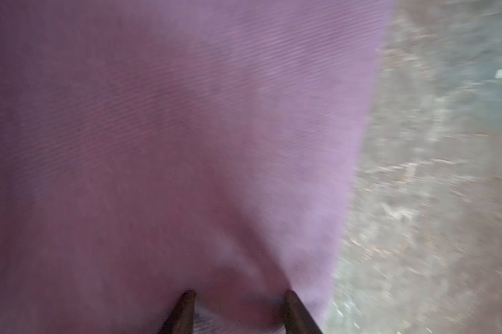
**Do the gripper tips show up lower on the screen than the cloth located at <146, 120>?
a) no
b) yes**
b

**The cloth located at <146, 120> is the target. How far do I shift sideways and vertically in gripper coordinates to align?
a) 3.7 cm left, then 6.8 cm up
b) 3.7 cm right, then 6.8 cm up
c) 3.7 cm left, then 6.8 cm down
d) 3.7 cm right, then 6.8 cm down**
a

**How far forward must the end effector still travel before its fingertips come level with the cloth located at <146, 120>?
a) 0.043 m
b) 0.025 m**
b

